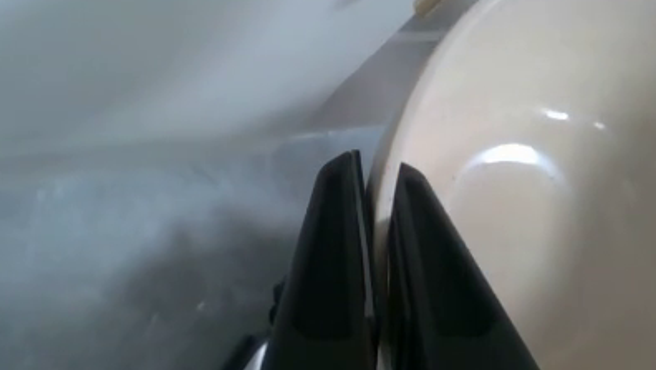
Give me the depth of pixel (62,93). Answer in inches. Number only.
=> 14
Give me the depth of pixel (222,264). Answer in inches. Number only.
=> 31
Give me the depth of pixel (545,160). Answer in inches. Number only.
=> 7
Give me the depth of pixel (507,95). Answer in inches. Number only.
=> 7
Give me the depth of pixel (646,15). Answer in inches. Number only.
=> 6
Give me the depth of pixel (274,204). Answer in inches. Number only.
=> 32
